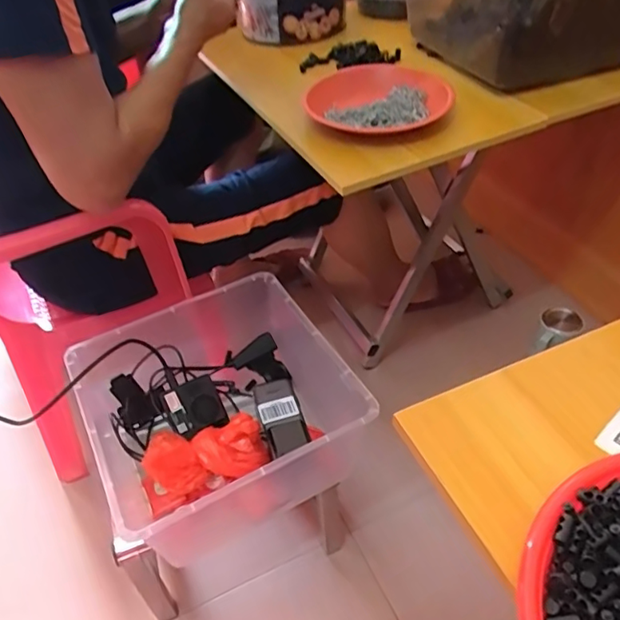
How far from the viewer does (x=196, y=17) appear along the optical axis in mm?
741

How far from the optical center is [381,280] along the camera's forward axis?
1240mm

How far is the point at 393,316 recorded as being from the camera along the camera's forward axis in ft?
3.618

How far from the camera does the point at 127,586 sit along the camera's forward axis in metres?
1.023

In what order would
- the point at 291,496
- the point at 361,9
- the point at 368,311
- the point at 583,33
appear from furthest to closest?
the point at 368,311
the point at 361,9
the point at 583,33
the point at 291,496

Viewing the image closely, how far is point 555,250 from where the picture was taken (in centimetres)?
132.6

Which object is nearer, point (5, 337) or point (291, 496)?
point (291, 496)

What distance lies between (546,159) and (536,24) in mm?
591

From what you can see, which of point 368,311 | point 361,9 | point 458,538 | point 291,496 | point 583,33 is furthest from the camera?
point 368,311

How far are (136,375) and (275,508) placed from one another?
0.863 feet

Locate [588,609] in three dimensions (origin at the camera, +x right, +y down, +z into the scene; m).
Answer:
(0.158, 0.169, 0.318)

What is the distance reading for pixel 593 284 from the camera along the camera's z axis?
1.246m

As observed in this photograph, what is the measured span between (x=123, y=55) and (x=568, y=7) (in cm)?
64.3

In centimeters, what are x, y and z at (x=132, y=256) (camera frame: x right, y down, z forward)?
(-24.6, -7.5, 77.8)

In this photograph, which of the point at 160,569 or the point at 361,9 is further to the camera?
the point at 361,9

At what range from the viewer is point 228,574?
853mm

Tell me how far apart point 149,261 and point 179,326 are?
0.102 metres

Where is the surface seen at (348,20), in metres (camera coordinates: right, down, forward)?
(0.073, -0.544, 1.054)

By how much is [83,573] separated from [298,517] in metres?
0.457

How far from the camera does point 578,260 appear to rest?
4.168 feet

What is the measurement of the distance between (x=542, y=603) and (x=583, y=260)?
42.75 inches

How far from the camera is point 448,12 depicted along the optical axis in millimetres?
959

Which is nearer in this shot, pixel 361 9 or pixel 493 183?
pixel 361 9
